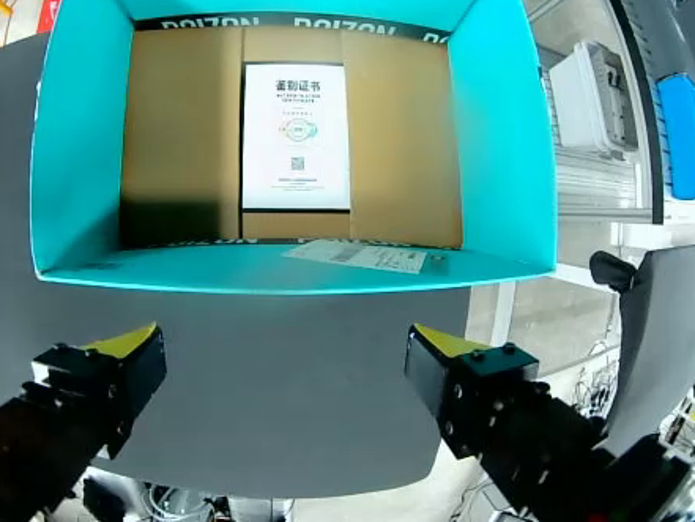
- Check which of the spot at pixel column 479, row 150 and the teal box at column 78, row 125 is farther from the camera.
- the spot at pixel column 479, row 150
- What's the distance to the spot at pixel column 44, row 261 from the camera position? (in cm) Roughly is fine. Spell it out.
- seventeen centimetres
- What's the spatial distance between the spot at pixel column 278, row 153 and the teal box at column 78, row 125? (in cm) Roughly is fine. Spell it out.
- twenty-one centimetres
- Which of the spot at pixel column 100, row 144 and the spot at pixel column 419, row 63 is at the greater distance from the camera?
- the spot at pixel column 419, row 63
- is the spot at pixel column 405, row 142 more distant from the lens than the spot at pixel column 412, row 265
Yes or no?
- yes
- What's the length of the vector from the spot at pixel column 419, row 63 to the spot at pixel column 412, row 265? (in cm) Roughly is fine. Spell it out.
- twenty-five centimetres
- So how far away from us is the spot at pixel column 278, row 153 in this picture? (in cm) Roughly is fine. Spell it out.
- thirty-three centimetres
